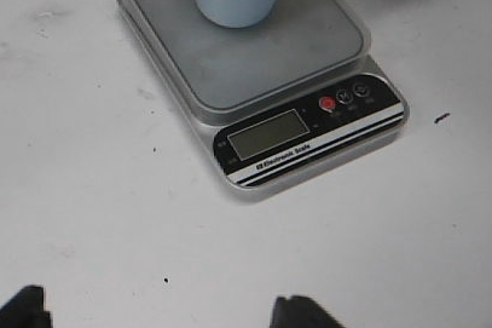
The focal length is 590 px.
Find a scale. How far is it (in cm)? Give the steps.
Location: (285, 99)
Edge pixels: (179, 103), (344, 4)
Apparent size = sqrt((344 - 179)^2 + (103 - 4)^2) = 192 px
Physical size: about 14.5 cm
Depth = focal length * physical size / apparent size = 590 * 14.5 / 192 = 44.6 cm
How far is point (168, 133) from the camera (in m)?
0.422
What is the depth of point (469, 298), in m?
0.375
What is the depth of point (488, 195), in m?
0.410
